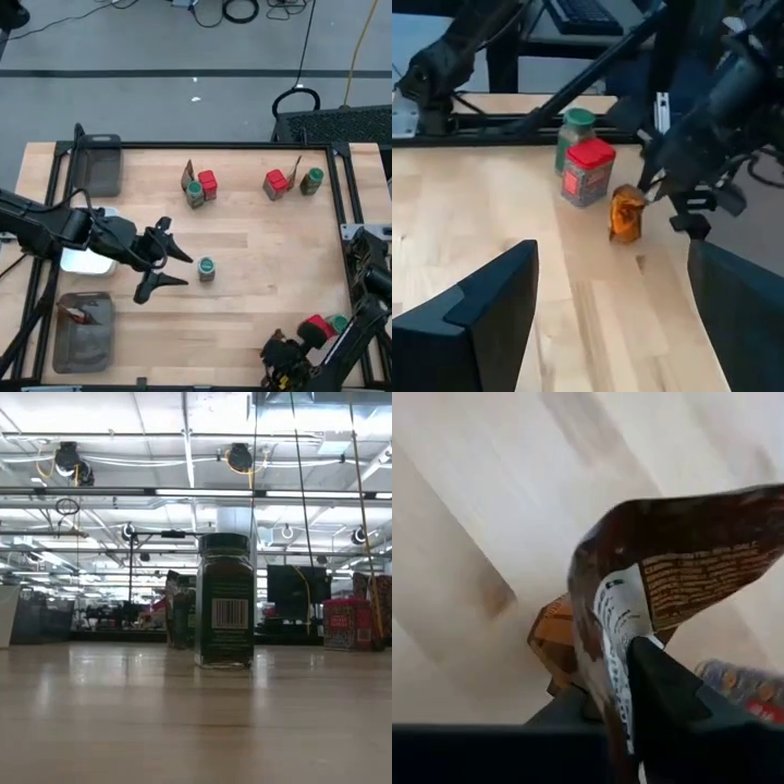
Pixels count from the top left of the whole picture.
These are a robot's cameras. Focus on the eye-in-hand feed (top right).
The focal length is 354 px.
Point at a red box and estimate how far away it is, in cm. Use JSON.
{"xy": [587, 172], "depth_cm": 47.5}
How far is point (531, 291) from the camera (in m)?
0.097
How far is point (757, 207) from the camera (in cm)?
180.3
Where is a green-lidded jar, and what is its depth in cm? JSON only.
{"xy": [575, 125], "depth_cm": 49.5}
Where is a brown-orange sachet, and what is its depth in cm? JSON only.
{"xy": [627, 213], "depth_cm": 44.6}
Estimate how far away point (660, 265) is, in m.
0.464
